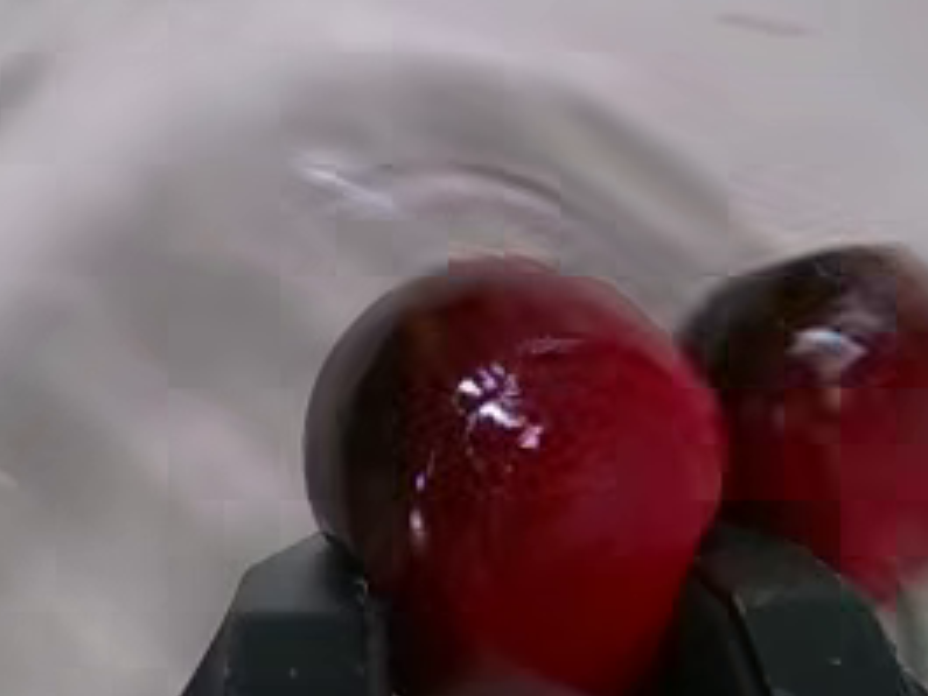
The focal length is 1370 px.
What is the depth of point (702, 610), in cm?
8.0
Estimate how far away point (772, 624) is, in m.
0.076
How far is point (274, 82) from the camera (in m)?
0.128
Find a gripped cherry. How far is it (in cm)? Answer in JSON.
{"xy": [513, 442], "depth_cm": 7.9}
